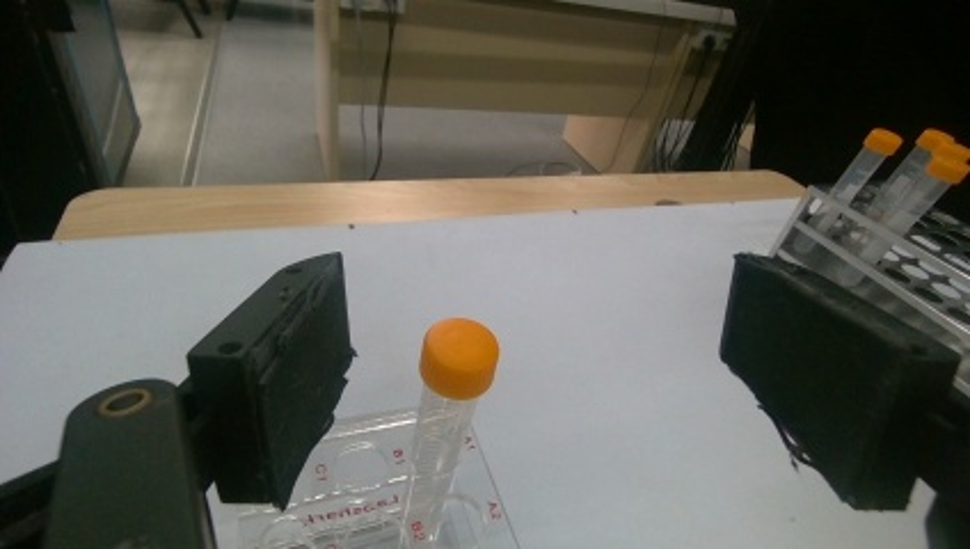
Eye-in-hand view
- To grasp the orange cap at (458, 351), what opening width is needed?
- Just about 2.0 centimetres.
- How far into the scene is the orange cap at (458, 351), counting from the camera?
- Roughly 13.1 centimetres from the viewpoint.
